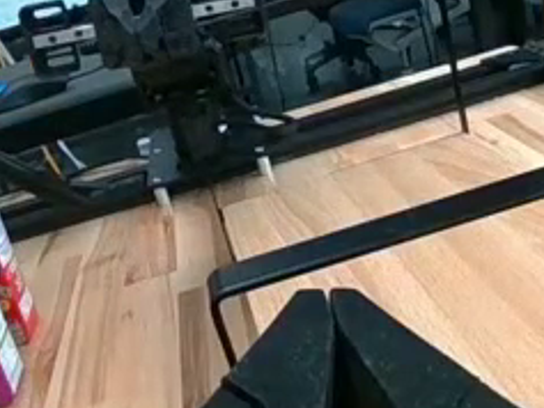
* **the spot at pixel (53, 28) vs the spot at pixel (109, 221) nearer:** spot at pixel (53, 28)
* **measured depth of the spot at pixel (76, 202) (mm):** 757
* **camera range to the spot at pixel (12, 202) (mm):** 835
* **camera depth of the spot at pixel (193, 202) (mm):** 724
* **which nearer the spot at pixel (214, 104) or the spot at pixel (503, 154):** spot at pixel (503, 154)
